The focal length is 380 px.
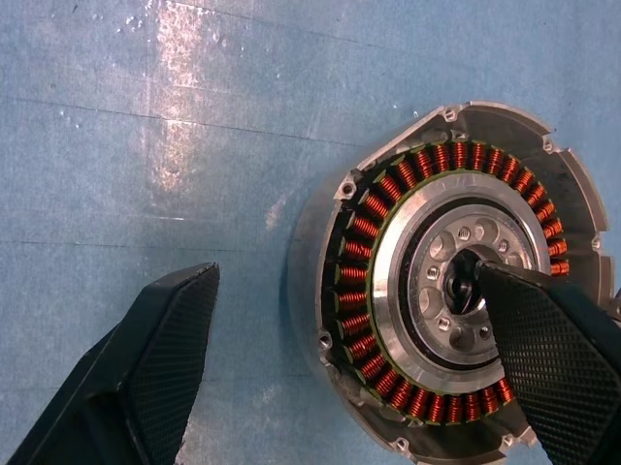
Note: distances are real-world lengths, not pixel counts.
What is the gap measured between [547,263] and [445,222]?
3.6 centimetres

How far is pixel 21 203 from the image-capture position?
10.3 centimetres

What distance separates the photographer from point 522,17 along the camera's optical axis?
0.516ft

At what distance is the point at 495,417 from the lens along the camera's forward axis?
0.114 metres

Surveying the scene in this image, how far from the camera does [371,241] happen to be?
103mm

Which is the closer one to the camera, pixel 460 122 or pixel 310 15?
pixel 460 122

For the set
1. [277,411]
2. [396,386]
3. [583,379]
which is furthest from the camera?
[277,411]

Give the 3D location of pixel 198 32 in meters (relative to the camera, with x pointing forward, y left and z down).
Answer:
(0.117, 0.033, -0.062)

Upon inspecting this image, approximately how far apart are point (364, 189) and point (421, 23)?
8.3 cm

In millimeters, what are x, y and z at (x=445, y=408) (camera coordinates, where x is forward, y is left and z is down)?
(109, -40, 51)

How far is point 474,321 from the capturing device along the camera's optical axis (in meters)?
0.108

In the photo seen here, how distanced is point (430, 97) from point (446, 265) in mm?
71

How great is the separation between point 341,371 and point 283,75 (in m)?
0.094

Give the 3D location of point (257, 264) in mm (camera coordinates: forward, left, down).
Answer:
(123, 16, 10)

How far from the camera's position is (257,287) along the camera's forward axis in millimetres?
123

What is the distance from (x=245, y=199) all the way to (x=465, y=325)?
7.6 centimetres

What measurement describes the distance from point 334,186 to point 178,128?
2.03 inches

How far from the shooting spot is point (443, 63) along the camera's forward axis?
145 millimetres

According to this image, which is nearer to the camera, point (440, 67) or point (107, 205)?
point (107, 205)

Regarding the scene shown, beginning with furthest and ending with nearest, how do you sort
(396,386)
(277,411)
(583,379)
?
(277,411) → (396,386) → (583,379)

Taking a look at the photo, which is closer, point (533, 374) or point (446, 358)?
point (533, 374)

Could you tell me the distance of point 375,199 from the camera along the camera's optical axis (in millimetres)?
102

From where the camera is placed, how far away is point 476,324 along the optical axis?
0.355ft
